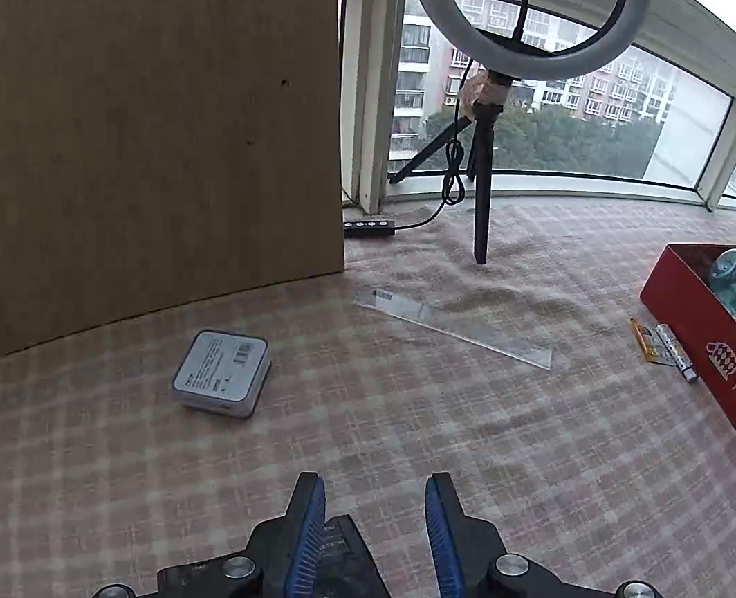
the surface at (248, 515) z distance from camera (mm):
260
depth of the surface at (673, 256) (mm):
413
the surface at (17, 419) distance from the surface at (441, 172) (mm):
624
